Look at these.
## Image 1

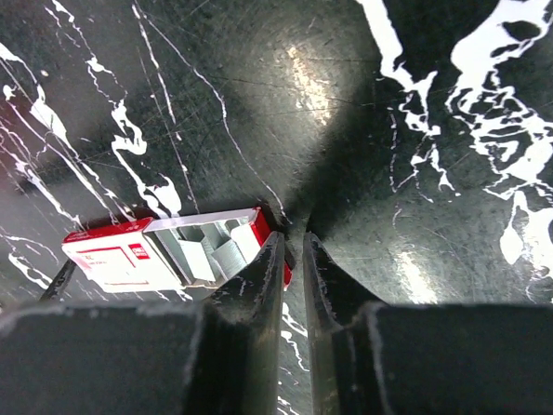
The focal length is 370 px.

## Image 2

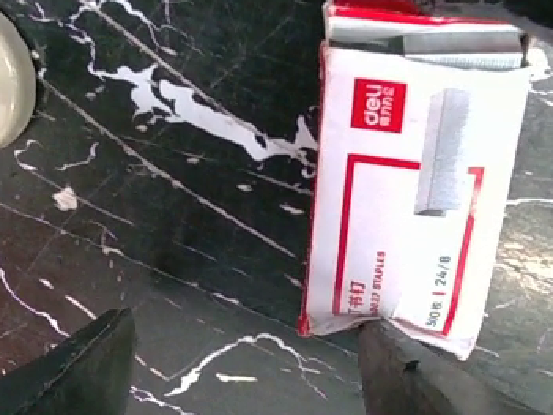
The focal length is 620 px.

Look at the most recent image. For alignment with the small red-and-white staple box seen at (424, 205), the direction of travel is right.
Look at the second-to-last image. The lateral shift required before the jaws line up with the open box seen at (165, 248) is 6.1 centimetres left.
